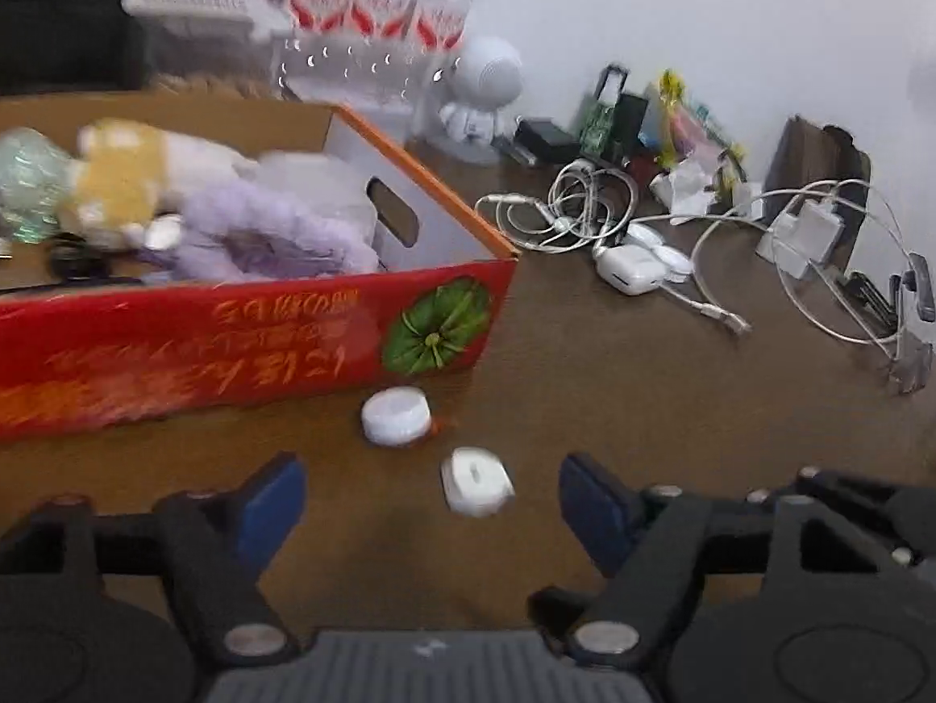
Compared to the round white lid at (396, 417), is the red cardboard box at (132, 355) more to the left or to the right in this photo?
Left
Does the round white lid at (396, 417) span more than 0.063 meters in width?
No
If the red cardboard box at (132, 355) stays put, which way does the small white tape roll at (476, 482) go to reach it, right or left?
Left
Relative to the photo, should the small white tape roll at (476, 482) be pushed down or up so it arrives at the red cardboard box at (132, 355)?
Up
